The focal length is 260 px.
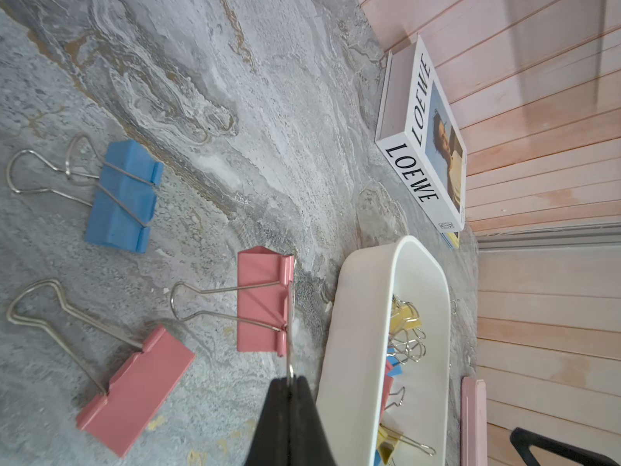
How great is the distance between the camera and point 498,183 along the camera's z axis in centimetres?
63.0

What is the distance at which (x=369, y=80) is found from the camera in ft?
1.190

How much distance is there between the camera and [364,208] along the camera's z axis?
1.067 feet

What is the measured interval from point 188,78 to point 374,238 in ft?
0.834

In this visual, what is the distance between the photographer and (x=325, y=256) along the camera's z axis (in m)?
0.261

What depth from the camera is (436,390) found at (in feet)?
0.979

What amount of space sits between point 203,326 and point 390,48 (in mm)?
472

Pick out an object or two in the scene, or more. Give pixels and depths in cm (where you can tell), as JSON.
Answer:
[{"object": "pink binder clip", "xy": [262, 299]}, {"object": "grey veined marble tabletop", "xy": [204, 80], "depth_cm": 17.8}, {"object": "blue clip", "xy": [121, 193], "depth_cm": 11.9}]

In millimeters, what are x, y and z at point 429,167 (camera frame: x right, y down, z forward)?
(165, -86, 387)

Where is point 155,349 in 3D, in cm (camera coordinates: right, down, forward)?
(-8.2, 5.8, 13.0)

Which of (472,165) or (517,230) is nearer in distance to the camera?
(472,165)

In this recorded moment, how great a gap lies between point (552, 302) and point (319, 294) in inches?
28.59

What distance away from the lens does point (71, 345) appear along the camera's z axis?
0.113 metres

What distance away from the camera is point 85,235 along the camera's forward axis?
118 millimetres

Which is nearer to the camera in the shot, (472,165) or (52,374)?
(52,374)

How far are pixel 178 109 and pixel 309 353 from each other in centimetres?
20.8

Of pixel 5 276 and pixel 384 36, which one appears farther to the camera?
pixel 384 36

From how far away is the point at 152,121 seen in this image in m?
0.150
